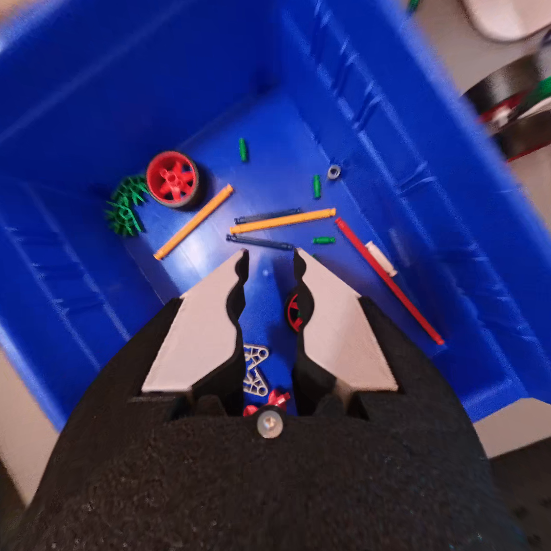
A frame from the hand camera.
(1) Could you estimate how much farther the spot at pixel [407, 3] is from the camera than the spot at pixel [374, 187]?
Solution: 2.4 centimeters.
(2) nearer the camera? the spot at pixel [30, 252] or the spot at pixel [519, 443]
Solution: The spot at pixel [30, 252].
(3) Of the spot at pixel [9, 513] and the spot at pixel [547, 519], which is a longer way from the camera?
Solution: The spot at pixel [9, 513].
